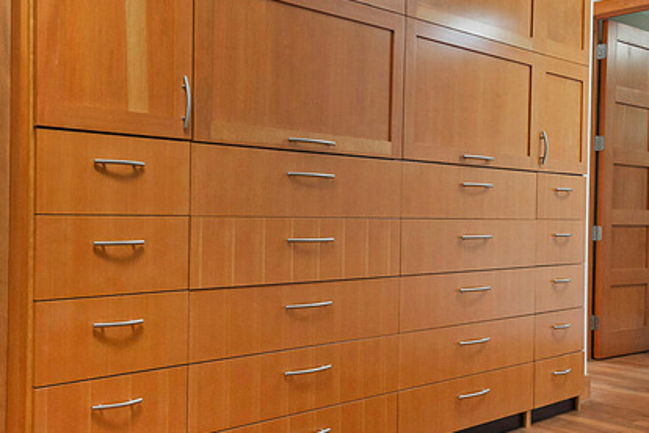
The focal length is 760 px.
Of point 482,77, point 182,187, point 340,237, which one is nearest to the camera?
point 182,187

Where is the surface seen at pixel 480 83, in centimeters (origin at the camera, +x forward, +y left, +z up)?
(323, -64, 55)

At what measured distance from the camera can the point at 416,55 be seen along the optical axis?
292cm

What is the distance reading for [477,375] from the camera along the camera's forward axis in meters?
3.23

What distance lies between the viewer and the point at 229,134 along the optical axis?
2.25m

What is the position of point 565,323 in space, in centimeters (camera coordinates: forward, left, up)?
(378, -115, -52)

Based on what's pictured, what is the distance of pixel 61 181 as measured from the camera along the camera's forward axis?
1854 mm

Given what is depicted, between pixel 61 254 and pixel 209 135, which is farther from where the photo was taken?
pixel 209 135

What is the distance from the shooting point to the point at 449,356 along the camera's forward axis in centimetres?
308

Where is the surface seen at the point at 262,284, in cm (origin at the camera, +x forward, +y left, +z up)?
(235, 20, -21)

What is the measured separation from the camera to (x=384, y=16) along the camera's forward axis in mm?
2781

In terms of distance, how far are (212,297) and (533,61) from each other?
2.06 metres

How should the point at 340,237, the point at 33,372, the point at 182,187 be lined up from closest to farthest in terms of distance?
1. the point at 33,372
2. the point at 182,187
3. the point at 340,237

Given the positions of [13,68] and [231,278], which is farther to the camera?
[231,278]

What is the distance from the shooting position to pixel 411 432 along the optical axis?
9.55 ft

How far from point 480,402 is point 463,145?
1.08 m

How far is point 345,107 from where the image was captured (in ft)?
8.64

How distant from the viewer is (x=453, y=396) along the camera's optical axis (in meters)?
3.10

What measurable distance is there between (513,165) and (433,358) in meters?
0.98

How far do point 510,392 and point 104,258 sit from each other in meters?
2.13

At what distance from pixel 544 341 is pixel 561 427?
0.40 metres

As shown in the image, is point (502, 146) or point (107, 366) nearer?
point (107, 366)

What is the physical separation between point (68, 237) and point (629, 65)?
15.2 ft
